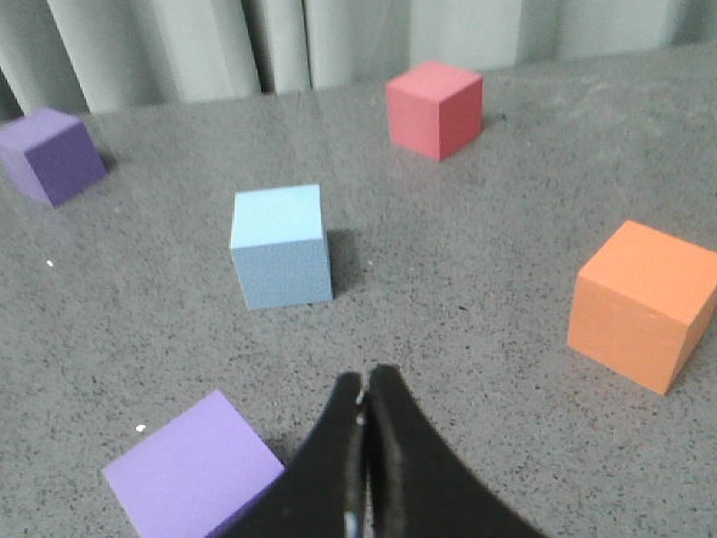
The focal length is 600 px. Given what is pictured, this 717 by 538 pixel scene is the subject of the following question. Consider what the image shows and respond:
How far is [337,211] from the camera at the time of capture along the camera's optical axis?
495mm

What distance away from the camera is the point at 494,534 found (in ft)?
0.209

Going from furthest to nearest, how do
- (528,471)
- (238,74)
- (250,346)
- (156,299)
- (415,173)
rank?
(238,74), (415,173), (156,299), (250,346), (528,471)

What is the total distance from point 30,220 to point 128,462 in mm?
338

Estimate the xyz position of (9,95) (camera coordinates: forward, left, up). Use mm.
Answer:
(697, 404, 201)

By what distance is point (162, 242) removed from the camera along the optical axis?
1.602 feet

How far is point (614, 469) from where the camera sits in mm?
310

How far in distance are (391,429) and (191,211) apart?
1.497 feet

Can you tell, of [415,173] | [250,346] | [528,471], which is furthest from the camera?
[415,173]

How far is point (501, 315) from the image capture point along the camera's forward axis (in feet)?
1.292

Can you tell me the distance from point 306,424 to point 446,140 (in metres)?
0.289

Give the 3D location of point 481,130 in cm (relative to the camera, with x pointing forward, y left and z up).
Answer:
(56.5, -11.7, 13.2)

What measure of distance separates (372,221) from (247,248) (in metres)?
0.131

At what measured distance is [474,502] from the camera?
71 millimetres

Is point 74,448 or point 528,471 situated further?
point 74,448

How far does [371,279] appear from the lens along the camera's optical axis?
1.414ft

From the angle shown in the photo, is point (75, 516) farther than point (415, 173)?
No

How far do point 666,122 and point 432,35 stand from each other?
267 mm

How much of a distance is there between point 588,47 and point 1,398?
26.16 inches

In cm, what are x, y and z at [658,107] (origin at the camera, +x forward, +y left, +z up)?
(56.3, -28.3, 15.3)

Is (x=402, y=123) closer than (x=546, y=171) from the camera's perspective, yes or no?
No

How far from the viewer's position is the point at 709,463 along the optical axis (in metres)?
0.308

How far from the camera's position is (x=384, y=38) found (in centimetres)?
67.1
